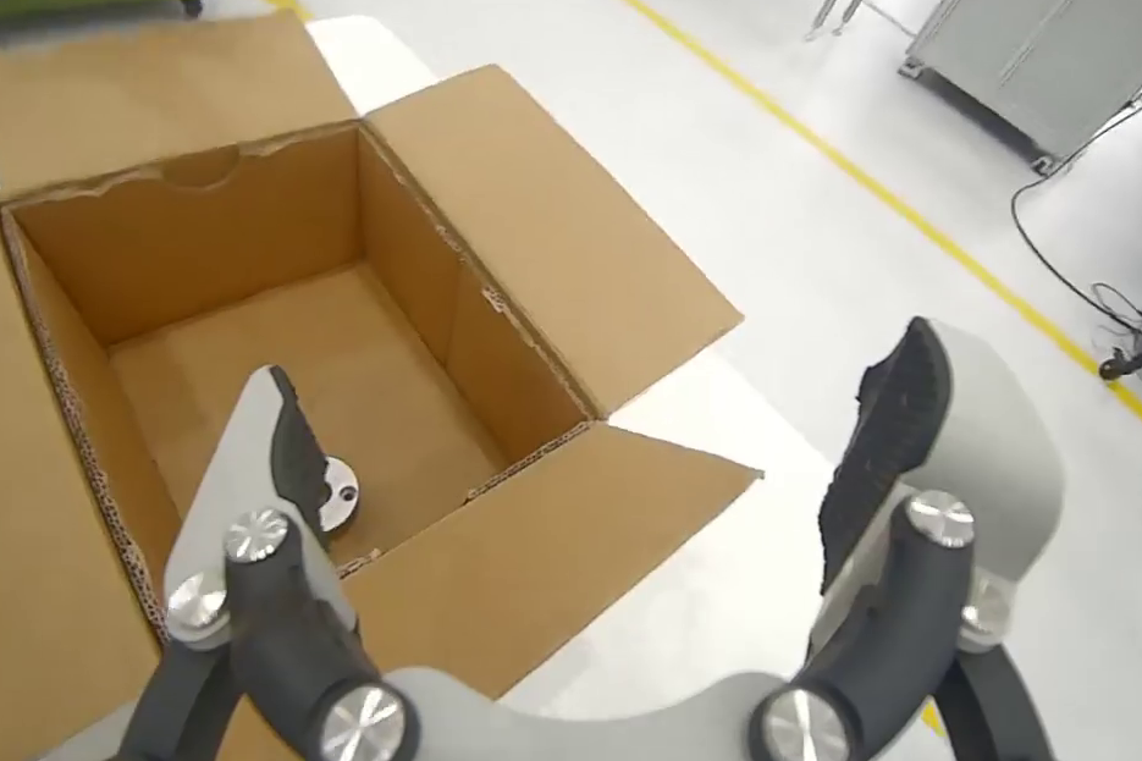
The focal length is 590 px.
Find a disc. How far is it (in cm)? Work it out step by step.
Position in the image: (341, 490)
Edges: (337, 530), (344, 462)
Size in the image = √((344 - 337)² + (530 - 462)²) = 68 px
Real size ≈ 4.7 cm
Distance = focal length × real size / size in the image = 590 × 4.7 / 68 = 40.8 cm
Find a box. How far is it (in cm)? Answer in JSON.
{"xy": [215, 249], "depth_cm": 44.2}
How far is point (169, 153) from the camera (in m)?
0.372
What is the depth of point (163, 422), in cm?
42.5
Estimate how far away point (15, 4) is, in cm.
133.0
